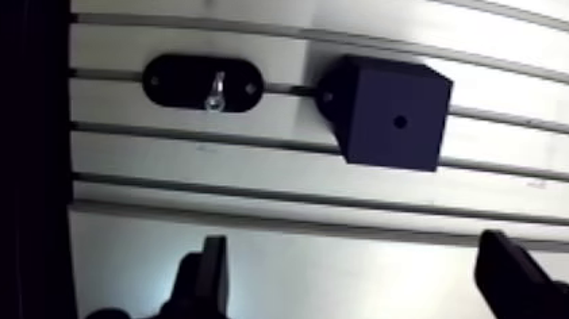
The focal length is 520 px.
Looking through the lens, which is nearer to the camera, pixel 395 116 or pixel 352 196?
pixel 395 116

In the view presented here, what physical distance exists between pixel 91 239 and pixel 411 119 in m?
0.317

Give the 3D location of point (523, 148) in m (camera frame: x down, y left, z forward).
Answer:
(-0.013, -0.235, 0.472)

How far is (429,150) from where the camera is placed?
0.396 metres

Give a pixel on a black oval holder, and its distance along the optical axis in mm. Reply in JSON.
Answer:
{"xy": [175, 80], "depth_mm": 429}

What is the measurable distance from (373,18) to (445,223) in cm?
21.3

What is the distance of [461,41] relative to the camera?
436 millimetres

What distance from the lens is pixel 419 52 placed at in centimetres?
44.5

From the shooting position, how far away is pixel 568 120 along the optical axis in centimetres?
46.3

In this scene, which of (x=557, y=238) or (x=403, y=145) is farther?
(x=557, y=238)

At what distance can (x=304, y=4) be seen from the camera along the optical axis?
0.423 meters

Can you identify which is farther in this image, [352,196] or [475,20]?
[352,196]

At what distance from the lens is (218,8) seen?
1.383 feet

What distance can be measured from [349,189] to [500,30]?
0.676 ft

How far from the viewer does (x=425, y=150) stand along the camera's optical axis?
395 mm

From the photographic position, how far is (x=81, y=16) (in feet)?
1.390

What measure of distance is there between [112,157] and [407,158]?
26.3 centimetres

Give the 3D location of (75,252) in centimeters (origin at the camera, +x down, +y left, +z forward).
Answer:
(9.1, 20.7, 47.9)

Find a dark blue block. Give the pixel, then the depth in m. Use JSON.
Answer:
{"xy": [369, 130], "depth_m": 0.389}
